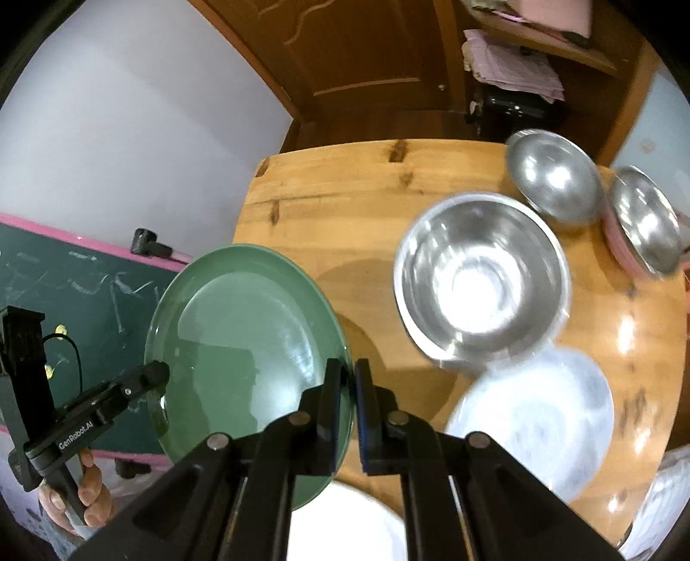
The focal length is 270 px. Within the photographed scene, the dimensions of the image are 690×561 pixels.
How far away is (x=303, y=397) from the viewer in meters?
0.09

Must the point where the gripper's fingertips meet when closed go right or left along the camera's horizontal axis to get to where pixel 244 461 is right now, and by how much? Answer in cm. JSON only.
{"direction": "left", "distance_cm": 3.0}

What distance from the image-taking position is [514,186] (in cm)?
23.1

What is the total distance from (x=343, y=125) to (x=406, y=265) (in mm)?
1323

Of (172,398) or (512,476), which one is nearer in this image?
(512,476)

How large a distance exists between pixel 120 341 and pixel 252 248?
1.756ft

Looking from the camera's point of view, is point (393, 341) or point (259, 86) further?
point (259, 86)

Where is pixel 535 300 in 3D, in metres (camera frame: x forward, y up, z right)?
(0.187, -0.003, 0.165)

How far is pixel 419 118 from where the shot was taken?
3.415ft

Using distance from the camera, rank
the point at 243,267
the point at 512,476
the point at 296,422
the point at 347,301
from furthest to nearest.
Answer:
the point at 347,301, the point at 243,267, the point at 296,422, the point at 512,476

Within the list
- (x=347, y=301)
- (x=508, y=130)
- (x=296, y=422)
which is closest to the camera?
(x=296, y=422)

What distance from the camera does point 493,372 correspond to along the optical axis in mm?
171

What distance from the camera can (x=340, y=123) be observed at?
1.21m

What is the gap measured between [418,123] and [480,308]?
119.4 cm

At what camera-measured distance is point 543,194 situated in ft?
0.62

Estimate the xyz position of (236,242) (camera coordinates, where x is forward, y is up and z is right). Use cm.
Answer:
(35.4, 7.9, -16.0)

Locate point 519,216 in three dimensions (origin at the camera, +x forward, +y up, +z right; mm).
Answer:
(184, 69, 148)

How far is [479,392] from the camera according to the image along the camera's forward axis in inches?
7.46

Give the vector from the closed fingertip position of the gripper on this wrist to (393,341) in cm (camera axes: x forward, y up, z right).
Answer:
(12.2, -0.7, 4.5)

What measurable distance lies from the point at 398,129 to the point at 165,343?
1.30 metres

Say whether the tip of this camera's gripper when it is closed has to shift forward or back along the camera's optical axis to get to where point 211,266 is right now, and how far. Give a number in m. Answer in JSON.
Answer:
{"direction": "forward", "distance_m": 0.028}

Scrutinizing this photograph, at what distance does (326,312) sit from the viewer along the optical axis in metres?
0.12

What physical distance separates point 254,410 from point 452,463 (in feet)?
0.40

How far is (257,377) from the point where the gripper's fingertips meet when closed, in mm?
58

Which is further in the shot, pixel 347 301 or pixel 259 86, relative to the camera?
pixel 259 86

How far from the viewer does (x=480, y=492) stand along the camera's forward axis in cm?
4.4

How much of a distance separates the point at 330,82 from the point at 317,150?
1037 millimetres
